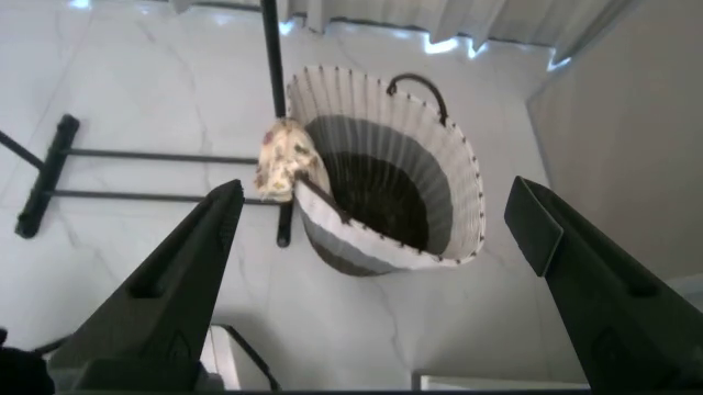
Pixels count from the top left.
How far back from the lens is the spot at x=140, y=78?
1248 millimeters.
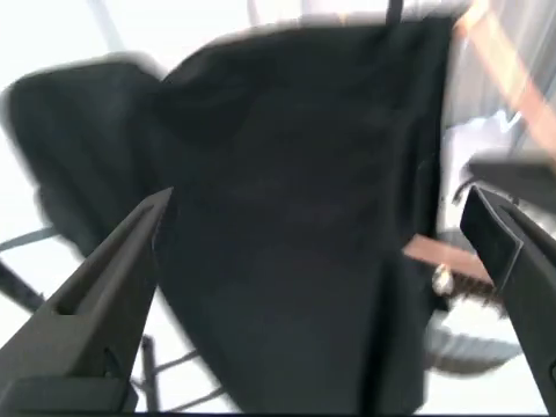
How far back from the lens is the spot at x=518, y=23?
1472 millimeters.
